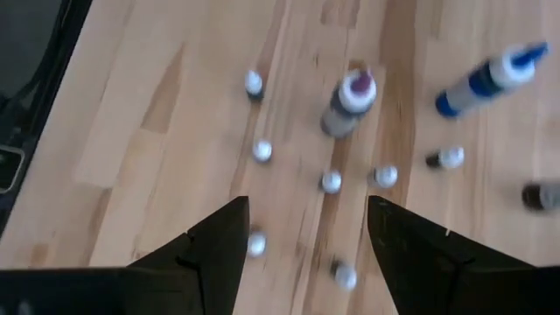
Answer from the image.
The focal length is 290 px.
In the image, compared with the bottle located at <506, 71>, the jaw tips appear lower.
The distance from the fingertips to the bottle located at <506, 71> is 232 mm.
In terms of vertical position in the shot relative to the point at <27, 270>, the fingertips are further up.
